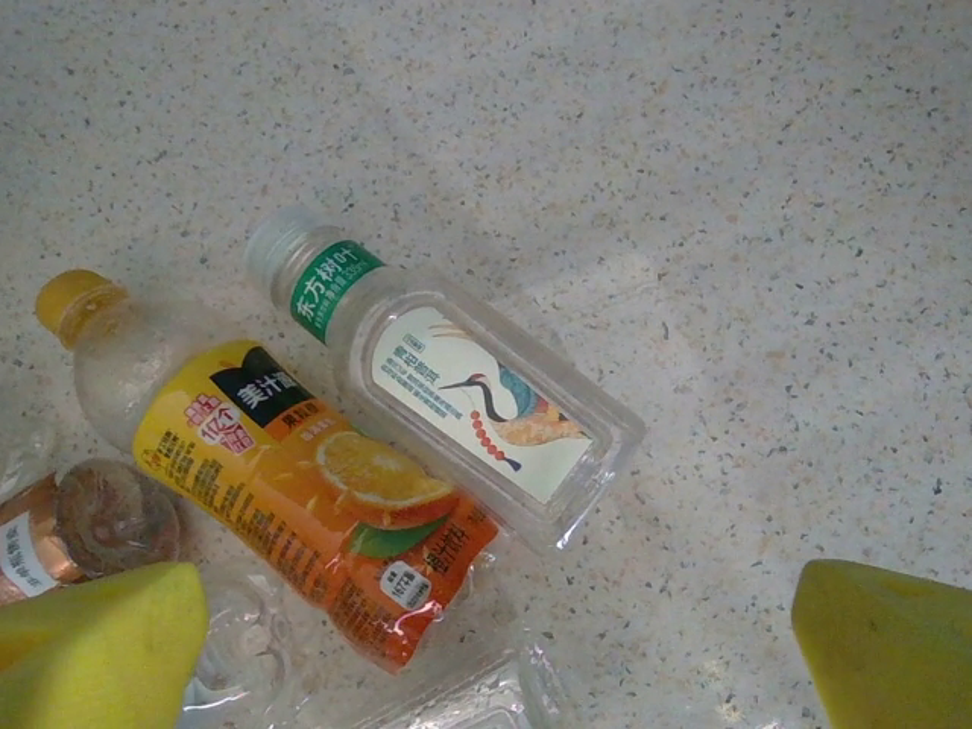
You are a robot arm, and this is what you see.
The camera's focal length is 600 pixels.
Operator: Which direction, left or right, would the orange-juice bottle at column 296, row 479 need to go to end up on the other side of the copper-coloured bottle at column 69, row 523 as seen by the camera?
Robot: left
Operator: Of the copper-coloured bottle at column 69, row 523 or the orange-juice bottle at column 296, row 479, which would a right-moving sweep hit last?
Robot: the orange-juice bottle
